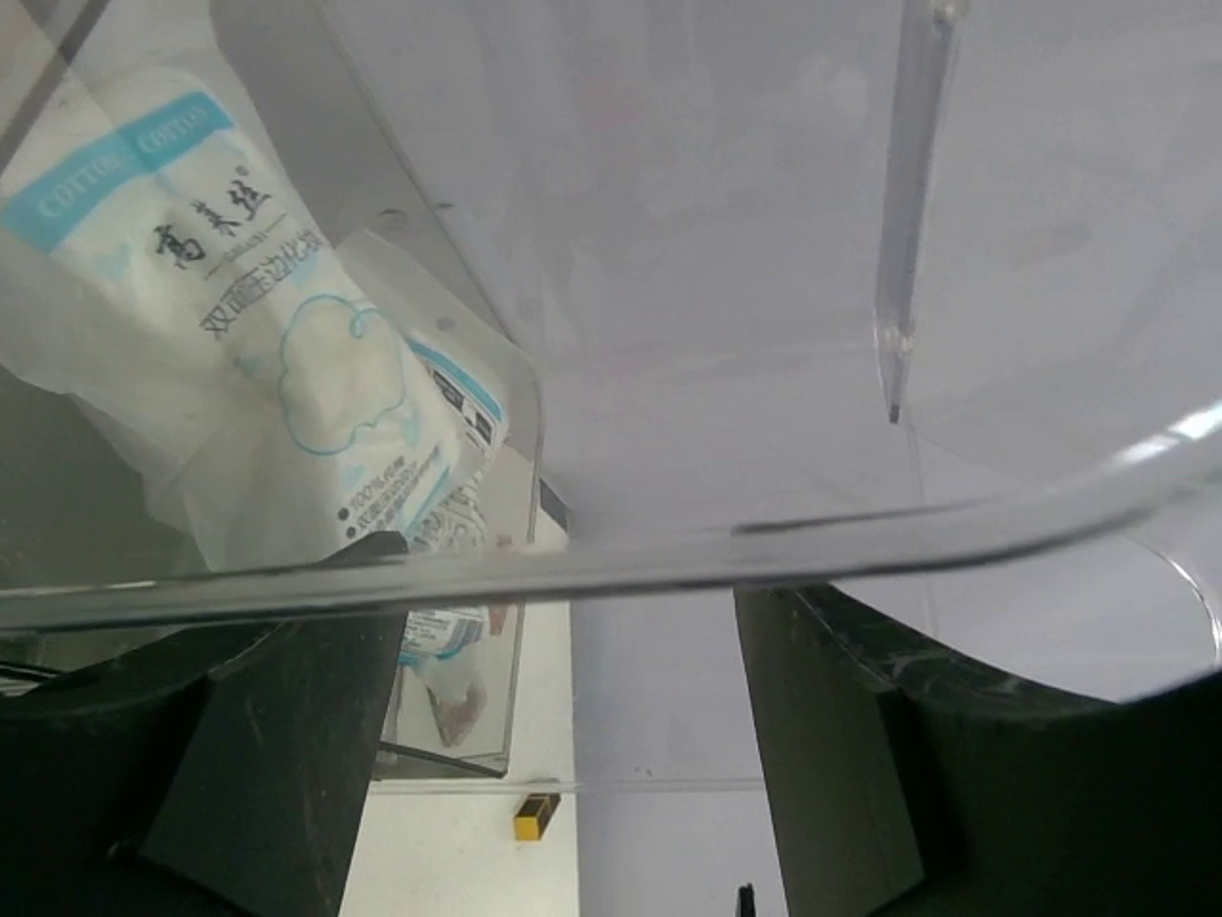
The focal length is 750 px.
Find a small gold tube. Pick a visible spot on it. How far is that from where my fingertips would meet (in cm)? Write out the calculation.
Where the fingertips would meet: pixel (569, 550), depth: about 14.9 cm
Small gold tube: pixel (537, 816), depth: about 69.5 cm
Ahead = object depth - fingertip depth = 69.5 - 14.9 = 54.6 cm
Right of the fingertips: about -5.0 cm
Down from the fingertips: about 31.0 cm
Distance = sqrt(ahead^2 + right^2 + down^2) = sqrt(54.6^2 + (-5.0)^2 + 31.0^2) = 63.0 cm
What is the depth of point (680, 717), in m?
0.94
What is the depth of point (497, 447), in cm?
31.1
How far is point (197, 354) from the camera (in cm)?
16.6
